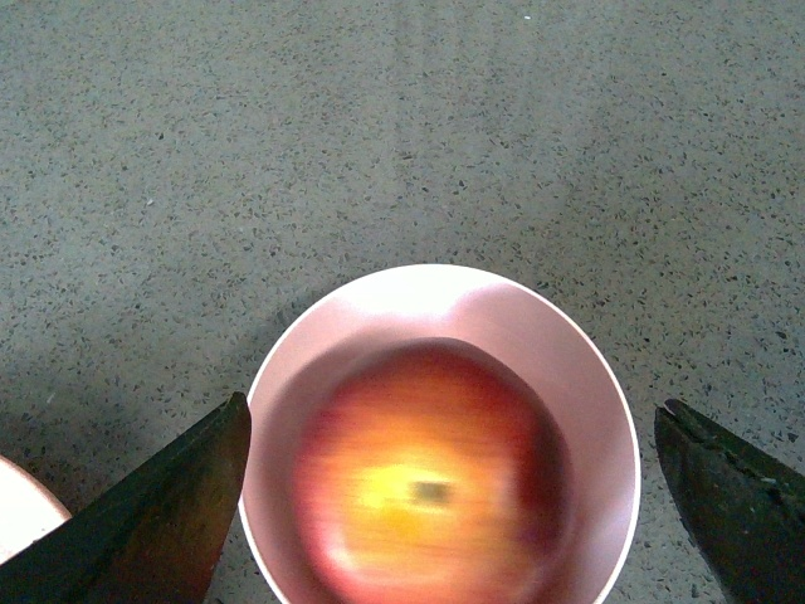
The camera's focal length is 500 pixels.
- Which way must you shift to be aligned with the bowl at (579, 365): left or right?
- Right.
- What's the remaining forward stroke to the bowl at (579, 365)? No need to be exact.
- 51 mm.
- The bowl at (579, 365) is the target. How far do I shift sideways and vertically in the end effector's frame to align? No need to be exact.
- Right 47 mm, down 25 mm.
